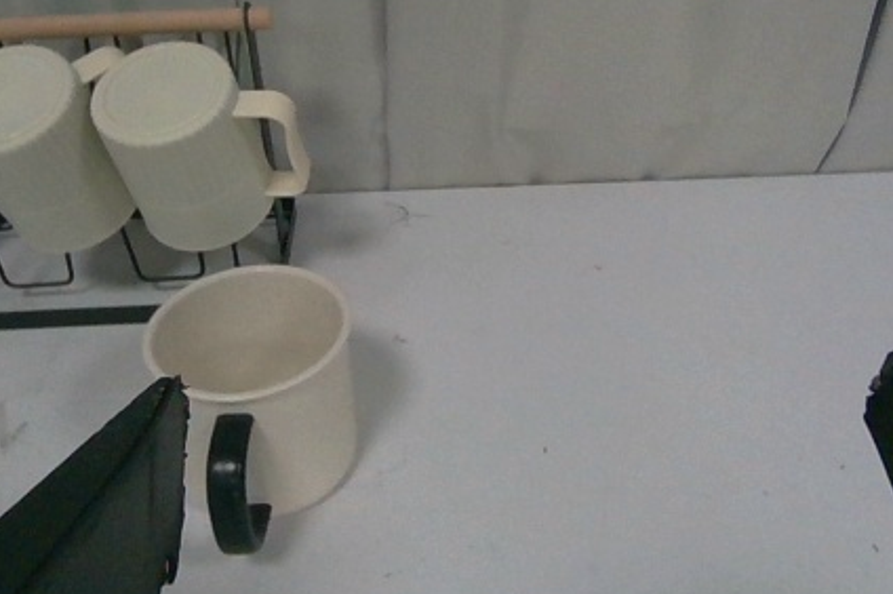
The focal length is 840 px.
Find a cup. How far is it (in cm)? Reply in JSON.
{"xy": [249, 335], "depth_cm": 44.0}
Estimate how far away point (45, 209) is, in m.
0.456
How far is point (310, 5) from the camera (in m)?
0.546
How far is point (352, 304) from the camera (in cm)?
53.5
